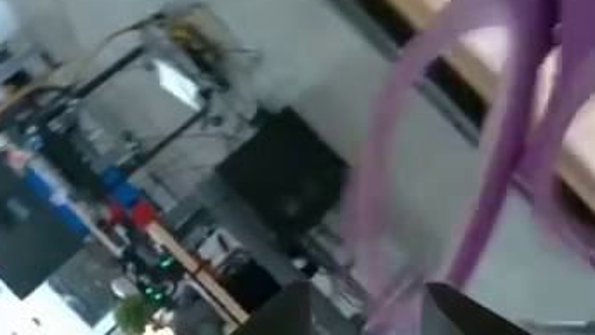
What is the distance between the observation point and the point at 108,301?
123.98 inches

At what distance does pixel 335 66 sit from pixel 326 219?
97.2 cm

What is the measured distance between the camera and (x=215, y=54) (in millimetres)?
2979

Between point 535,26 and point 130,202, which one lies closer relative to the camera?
point 535,26

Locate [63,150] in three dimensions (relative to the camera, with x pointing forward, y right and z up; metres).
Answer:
(2.834, -1.160, 0.082)

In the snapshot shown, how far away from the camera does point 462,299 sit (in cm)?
9.4

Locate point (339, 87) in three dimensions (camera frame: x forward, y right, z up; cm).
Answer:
(231.7, 17.1, 32.1)

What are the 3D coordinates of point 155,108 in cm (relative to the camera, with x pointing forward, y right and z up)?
(384.9, -95.4, 38.9)

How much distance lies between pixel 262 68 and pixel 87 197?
42.63 inches

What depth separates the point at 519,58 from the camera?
12.0cm

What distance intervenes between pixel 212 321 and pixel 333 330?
65.4 centimetres

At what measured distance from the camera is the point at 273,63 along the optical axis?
2.58 m

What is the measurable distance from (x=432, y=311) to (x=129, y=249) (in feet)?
9.93

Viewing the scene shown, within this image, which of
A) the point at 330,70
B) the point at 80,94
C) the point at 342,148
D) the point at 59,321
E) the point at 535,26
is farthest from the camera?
the point at 59,321

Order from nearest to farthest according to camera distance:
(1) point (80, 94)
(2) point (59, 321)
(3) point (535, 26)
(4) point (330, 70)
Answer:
(3) point (535, 26), (4) point (330, 70), (1) point (80, 94), (2) point (59, 321)

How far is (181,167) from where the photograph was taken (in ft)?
12.29

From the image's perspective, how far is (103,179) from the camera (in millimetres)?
2898

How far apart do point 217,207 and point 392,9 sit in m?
2.48

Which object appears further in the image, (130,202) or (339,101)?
(130,202)

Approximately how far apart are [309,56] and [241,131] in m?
0.99

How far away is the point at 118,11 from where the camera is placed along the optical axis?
139.36 inches

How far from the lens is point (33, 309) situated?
360.1 cm

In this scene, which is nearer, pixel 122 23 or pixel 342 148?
pixel 342 148
